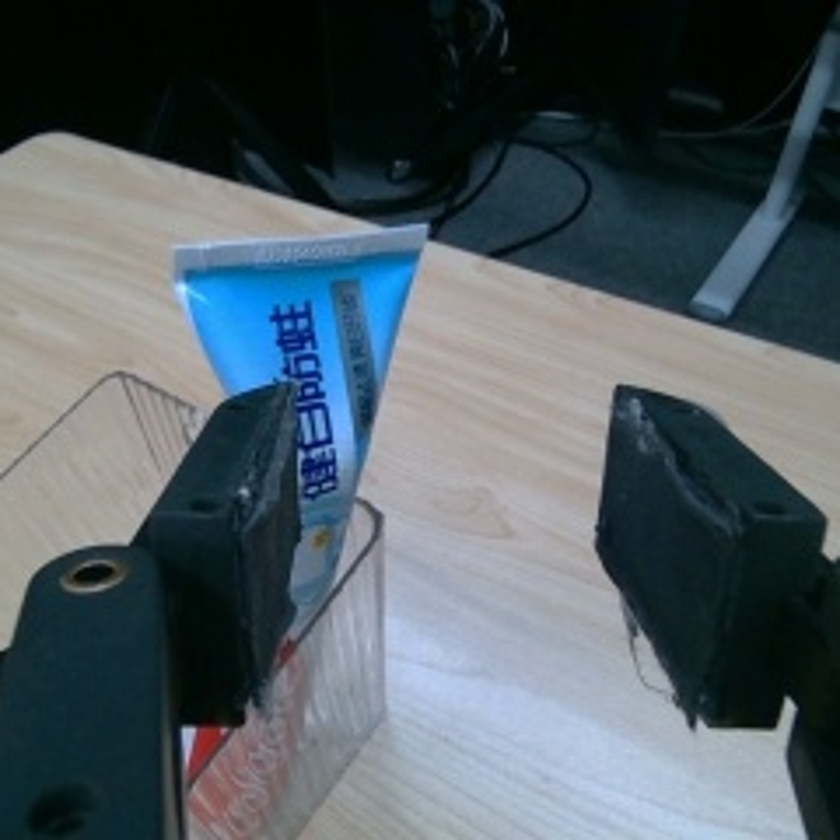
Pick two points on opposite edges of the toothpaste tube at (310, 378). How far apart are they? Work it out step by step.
Physical size: about 8.3 cm
Opposite edges: (299, 238), (327, 590)
Size in pixels = sqrt((327 - 299)^2 + (590 - 238)^2) = 353 px
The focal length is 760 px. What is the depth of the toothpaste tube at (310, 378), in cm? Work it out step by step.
Distance from the camera = focal length * physical size / size in pixels = 760 * 8.3 / 353 = 17.9 cm
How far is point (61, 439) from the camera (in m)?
0.239
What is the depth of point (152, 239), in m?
0.501
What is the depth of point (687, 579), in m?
0.082
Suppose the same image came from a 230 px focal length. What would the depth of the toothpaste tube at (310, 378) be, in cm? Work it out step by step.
Distance from the camera = focal length * physical size / size in pixels = 230 * 8.3 / 353 = 5.4 cm
